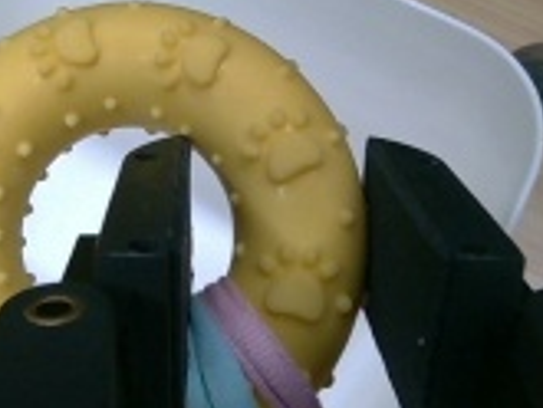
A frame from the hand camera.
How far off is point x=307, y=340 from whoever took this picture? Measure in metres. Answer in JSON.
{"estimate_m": 0.094}
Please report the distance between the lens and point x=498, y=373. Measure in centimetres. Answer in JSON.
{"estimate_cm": 8.0}
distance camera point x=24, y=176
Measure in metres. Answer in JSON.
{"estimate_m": 0.096}
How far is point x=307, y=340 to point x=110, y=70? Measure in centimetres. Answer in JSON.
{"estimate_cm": 4.4}
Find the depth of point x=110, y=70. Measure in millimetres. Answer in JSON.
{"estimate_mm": 95}
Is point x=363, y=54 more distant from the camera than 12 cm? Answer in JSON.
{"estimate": true}
